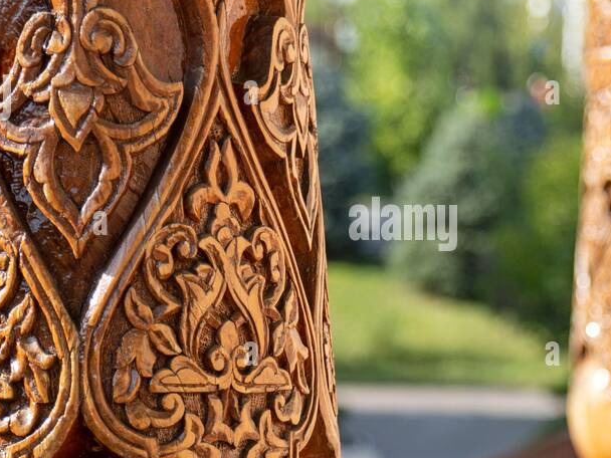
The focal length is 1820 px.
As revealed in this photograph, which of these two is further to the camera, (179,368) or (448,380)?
(448,380)

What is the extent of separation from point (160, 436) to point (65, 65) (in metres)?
0.35

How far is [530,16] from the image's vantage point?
103 ft

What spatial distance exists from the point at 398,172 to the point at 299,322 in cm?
2508

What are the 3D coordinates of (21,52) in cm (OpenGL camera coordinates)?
(-26, 16, -167)

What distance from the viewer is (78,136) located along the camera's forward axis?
1.66 m

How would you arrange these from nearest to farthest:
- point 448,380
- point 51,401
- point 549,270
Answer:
point 51,401, point 549,270, point 448,380

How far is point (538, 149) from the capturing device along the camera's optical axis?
23.9 metres

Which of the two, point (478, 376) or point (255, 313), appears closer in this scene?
point (255, 313)

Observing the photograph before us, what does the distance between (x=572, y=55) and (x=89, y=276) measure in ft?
77.6

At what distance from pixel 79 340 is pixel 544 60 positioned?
24.5 metres

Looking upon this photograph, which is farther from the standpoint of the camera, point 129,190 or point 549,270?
point 549,270

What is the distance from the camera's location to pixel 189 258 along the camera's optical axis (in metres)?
1.69

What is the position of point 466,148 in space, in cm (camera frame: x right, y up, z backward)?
(214, 108, -2412)

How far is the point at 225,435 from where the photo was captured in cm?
169

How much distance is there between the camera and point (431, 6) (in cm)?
2774

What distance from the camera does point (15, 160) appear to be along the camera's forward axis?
1680 mm

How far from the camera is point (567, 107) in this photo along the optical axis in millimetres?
19631

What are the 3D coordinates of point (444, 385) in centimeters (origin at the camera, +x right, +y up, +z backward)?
(205, -231, -2671)

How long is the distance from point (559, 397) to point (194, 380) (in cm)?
1609

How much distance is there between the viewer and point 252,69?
5.87 feet

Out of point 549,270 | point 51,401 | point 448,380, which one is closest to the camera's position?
point 51,401

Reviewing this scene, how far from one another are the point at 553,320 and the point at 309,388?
52.3 feet
